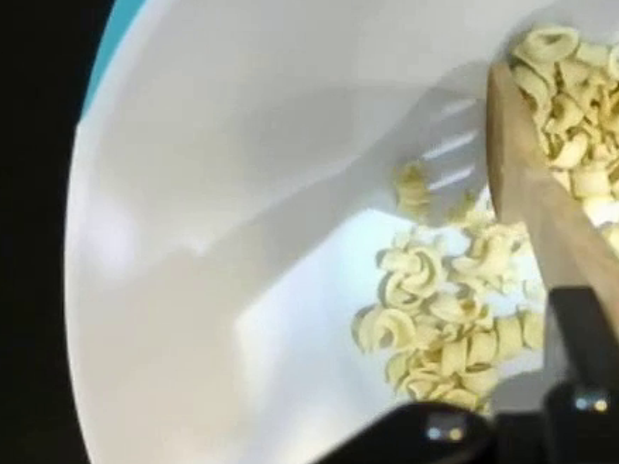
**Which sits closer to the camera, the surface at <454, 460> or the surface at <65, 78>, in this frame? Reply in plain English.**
The surface at <454, 460> is nearer.

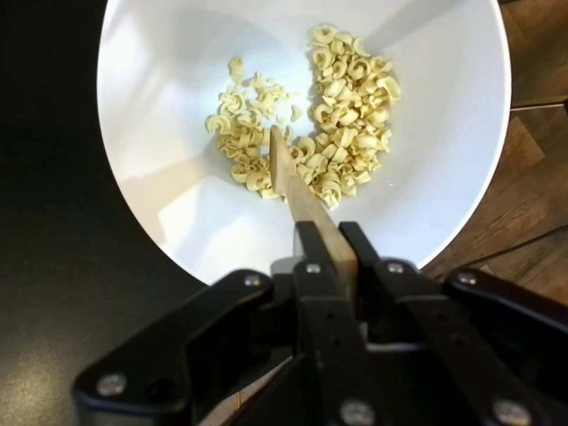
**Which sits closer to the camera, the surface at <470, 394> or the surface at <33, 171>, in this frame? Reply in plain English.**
The surface at <470, 394> is nearer.

